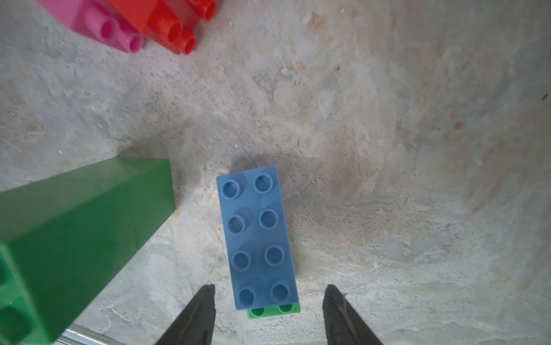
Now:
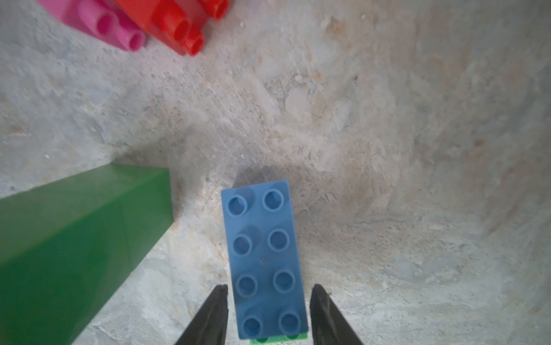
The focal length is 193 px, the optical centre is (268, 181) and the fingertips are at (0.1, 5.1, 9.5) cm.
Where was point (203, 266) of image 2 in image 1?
[204, 251]
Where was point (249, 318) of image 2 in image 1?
[243, 289]
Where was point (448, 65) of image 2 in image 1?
[425, 53]
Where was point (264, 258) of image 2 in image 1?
[256, 236]
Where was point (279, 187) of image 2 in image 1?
[269, 171]
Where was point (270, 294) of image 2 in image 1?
[262, 268]
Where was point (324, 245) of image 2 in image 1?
[316, 228]
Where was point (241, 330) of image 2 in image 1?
[237, 301]
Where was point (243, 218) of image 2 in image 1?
[237, 200]
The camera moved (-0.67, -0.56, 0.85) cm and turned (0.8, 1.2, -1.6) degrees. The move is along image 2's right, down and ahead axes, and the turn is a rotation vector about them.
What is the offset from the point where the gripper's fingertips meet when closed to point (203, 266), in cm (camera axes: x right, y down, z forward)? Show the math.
Match in image 1: (204, 251)
Lens distortion: small
Without the rotation = (204, 251) rotated by (-0.8, -1.2, 1.6) degrees = (197, 253)
Shift in y = 253 - 266 = -13 px
Pixels from centre = 253 - 181 = 72 px
Depth = (focal length × move down - pixels from centre × move ahead) / shift = (193 × (-0.56) - 72 × 0.85) / (-13) = (-108.08 - 61.2) / (-13) = -169.28 / (-13) = 13.0 cm
Right of the camera ≈ -4.3 cm
Down from the camera ≈ 5.3 cm
From the fingertips = (right, down, depth) - fingertips = (-4.3, 5.3, 13.0) - (0.1, 5.1, 9.5) = (-4.4, 0.2, 3.5) cm
Between the fingers? no
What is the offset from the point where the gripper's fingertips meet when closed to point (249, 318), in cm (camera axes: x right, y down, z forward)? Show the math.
Match in image 1: (243, 289)
Lens distortion: small
Without the rotation = (243, 289) rotated by (-0.8, -1.2, 1.6) degrees = (236, 292)
Shift in y = 292 - 318 = -26 px
Pixels from centre = 292 - 181 = 111 px
Depth = (focal length × move down - pixels from centre × move ahead) / shift = (193 × (-0.56) - 111 × 0.85) / (-26) = (-108.08 - 94.35) / (-26) = -202.43 / (-26) = 7.8 cm
Right of the camera ≈ -0.8 cm
Down from the camera ≈ 5.1 cm
From the fingertips = (right, down, depth) - fingertips = (-0.8, 5.1, 7.8) - (0.1, 5.1, 9.5) = (-0.9, 0.0, -1.7) cm
Between the fingers? yes
